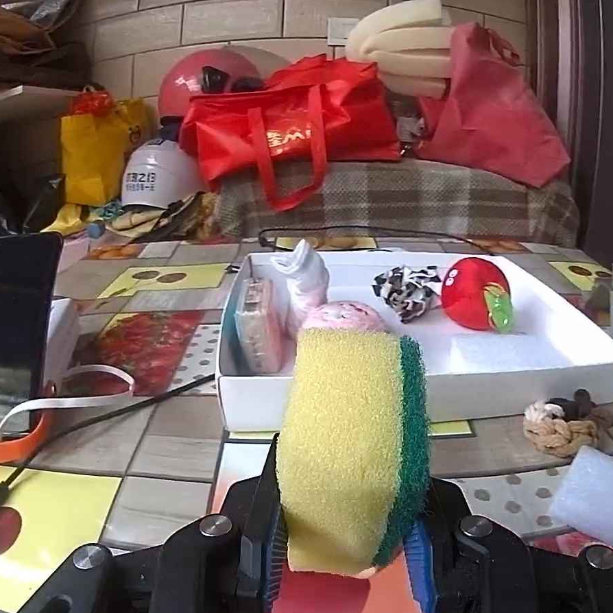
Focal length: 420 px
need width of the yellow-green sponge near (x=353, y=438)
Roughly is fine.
3cm
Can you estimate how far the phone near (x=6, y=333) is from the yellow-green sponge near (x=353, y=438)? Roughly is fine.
28cm
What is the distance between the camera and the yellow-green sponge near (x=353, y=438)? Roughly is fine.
8cm
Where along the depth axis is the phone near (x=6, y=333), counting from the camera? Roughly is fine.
23cm
